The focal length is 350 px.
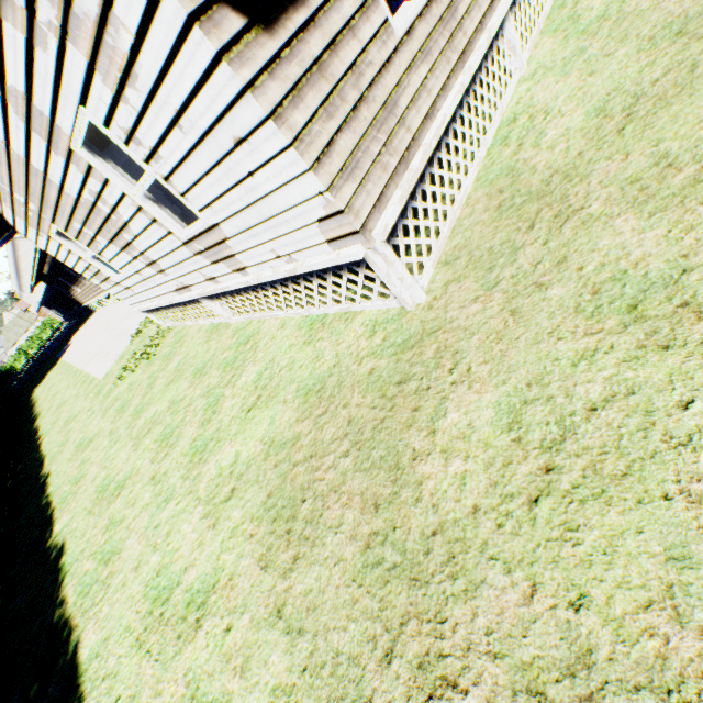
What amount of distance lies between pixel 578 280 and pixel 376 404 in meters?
2.17

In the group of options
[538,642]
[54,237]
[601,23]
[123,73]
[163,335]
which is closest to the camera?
[538,642]

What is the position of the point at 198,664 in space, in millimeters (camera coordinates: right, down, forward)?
(-1410, 2876, 3234)

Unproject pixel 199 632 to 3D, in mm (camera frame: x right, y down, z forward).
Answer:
(-1489, 2746, 3439)

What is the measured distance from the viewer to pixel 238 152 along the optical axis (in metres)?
3.19

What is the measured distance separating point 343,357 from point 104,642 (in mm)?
4500

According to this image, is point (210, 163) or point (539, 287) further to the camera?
point (210, 163)

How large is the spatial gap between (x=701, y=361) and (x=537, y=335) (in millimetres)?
1016

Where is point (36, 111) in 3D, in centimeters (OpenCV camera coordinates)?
(-360, -274, 402)

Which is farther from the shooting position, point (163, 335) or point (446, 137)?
point (163, 335)

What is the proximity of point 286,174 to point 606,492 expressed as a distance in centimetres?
341

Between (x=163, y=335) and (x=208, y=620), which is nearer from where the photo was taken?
(x=208, y=620)

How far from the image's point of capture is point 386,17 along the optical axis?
3.60 metres

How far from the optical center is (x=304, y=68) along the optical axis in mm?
2943

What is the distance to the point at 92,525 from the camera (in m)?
6.38

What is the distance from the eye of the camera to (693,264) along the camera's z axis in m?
2.53

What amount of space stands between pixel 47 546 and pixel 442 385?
8818mm

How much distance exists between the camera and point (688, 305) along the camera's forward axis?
7.88ft

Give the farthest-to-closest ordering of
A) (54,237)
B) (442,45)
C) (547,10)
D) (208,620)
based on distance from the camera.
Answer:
1. (54,237)
2. (547,10)
3. (442,45)
4. (208,620)

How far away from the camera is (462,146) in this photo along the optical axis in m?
4.84

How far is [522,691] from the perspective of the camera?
6.09 ft

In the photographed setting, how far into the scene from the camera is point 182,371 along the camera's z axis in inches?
318

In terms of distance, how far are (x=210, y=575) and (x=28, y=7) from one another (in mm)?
5367
